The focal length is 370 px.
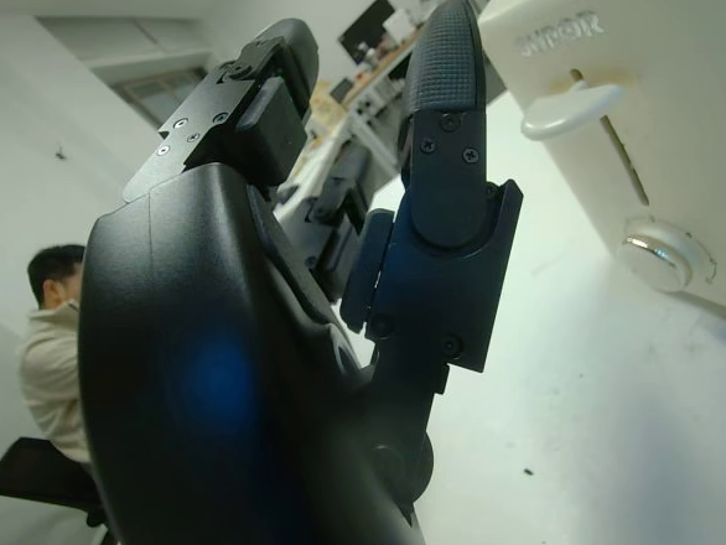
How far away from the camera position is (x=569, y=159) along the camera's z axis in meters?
0.152

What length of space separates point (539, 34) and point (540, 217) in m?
0.192

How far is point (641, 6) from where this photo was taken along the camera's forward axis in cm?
8.6

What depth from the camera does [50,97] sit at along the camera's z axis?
6.711ft

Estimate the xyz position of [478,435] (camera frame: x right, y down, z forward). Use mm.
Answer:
(64, 90, 205)

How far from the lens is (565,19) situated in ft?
0.341

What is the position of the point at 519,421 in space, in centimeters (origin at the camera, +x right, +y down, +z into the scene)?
(8.1, 7.7, 19.2)

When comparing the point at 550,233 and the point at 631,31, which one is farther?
the point at 550,233

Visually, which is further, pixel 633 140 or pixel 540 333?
pixel 540 333

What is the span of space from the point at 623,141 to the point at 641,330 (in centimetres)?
10.1

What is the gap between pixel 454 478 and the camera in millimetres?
199

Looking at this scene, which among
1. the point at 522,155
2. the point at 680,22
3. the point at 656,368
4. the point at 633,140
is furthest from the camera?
the point at 522,155

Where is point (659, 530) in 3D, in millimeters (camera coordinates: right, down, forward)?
(104, 90, 127)

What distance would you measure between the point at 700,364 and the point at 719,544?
0.066 m

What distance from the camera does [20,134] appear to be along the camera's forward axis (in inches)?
73.17

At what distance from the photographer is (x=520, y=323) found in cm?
23.3

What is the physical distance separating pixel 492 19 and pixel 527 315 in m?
0.167

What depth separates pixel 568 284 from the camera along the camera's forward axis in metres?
0.226

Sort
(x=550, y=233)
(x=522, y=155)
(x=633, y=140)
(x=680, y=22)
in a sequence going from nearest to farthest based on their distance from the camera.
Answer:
(x=680, y=22), (x=633, y=140), (x=550, y=233), (x=522, y=155)

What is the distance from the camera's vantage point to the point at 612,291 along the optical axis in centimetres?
20.1

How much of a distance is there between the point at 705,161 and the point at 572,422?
0.123 metres

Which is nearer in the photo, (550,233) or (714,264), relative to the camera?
(714,264)
